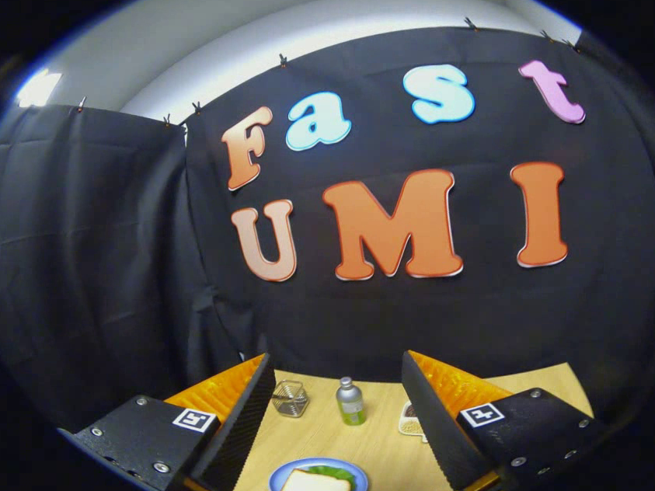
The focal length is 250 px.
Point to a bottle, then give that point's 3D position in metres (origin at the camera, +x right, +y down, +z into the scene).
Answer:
[350,402], at (0.046, 0.395, 0.460)

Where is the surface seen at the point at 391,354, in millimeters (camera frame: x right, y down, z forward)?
(195, 386, 703)

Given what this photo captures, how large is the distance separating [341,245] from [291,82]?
2.217 feet

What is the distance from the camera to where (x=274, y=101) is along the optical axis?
75.2 centimetres

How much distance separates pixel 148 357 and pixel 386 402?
91.2 cm

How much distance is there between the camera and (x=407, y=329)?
65.6 centimetres

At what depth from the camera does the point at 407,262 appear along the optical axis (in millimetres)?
623

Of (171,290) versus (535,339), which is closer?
(535,339)

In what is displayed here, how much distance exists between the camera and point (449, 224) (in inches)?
21.53

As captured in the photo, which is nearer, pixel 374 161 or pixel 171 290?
pixel 374 161

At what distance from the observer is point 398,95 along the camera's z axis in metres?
0.547

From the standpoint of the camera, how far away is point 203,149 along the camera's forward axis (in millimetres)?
983

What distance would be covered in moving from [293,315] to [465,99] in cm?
95.1

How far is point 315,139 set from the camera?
0.695m

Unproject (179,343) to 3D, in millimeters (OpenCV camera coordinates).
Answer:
(-677, 496, 932)

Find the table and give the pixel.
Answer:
[330, 437]

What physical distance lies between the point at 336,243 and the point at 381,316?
27.4cm

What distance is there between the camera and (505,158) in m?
0.453

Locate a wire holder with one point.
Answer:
[290, 397]

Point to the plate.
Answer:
(319, 484)

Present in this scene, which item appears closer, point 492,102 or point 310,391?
point 492,102
